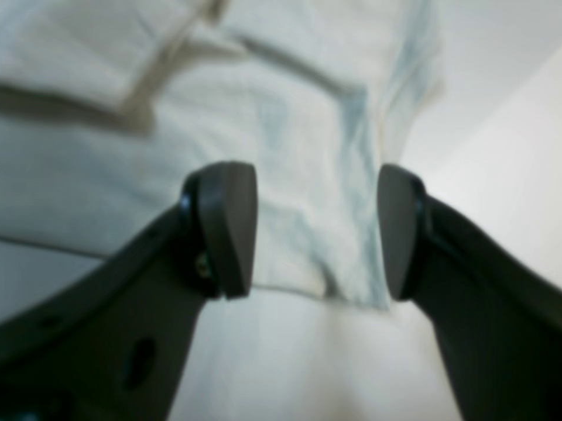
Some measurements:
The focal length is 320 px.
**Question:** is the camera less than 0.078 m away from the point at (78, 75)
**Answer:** No.

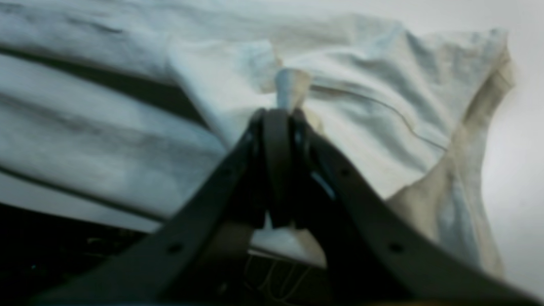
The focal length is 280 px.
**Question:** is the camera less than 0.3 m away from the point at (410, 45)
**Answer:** Yes.

